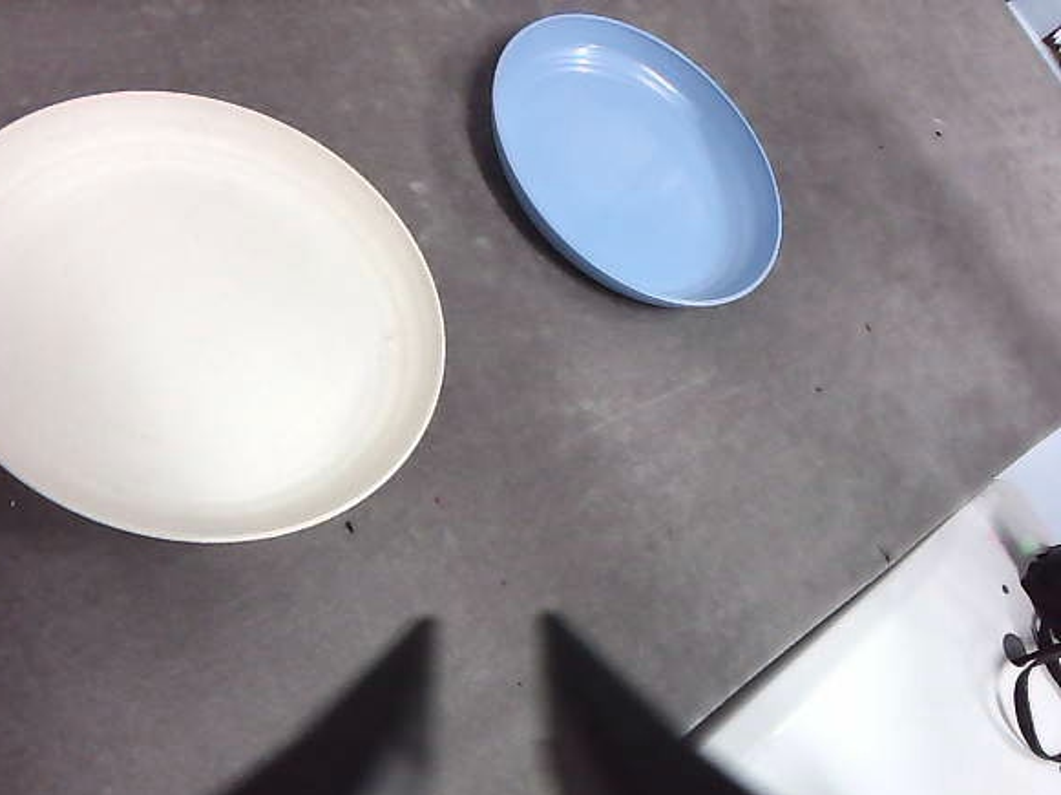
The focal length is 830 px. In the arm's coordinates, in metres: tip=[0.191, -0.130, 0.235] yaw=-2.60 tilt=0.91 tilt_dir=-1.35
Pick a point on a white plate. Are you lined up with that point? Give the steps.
White plate: at (176, 317)
Where the gripper would land if lowered straight down: (268, 784)
Gap right in the image ≈ -0.062 m
Gap up in the image ≈ 0.178 m
Image right, in the arm's axes = (cos(yaw), sin(yaw)) = (cos(-2.60), sin(-2.60)) = (-0.857, -0.516)
Image up, in the arm's axes = (-sin(yaw), cos(yaw)) = (0.516, -0.857)
Move = gap right · image right + gap up · image up = -0.062 · (-0.857, -0.516) + 0.178 · (0.516, -0.857) = (0.145, -0.121) m
Target = tip + move = (0.191, -0.130) + (0.145, -0.121) = (0.336, -0.251) m
Length of the move = √(0.145² + (-0.121)²) = 0.189 m
Lined up (within 0.02 m)? 0.189 ≥ 0.02, so no
